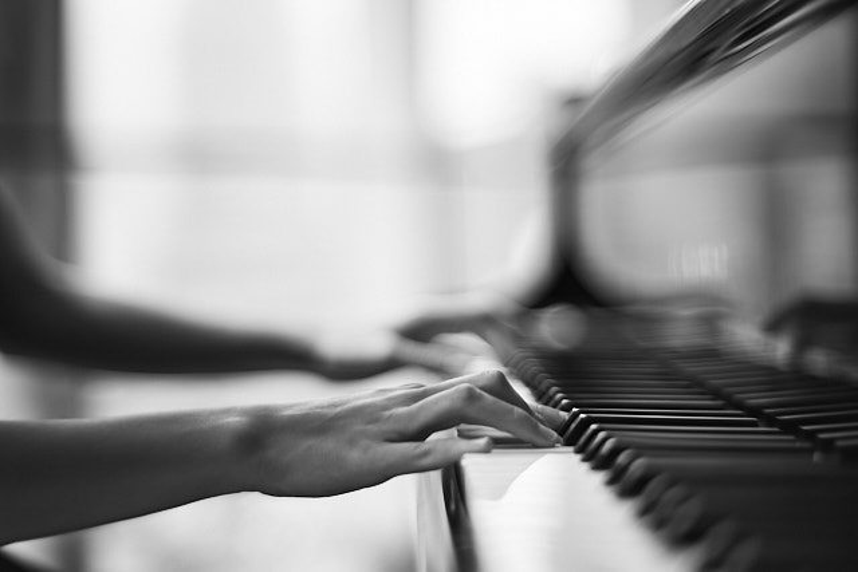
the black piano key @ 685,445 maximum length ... 9.3 centimeters.
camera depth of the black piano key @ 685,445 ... 55.3 centimeters.
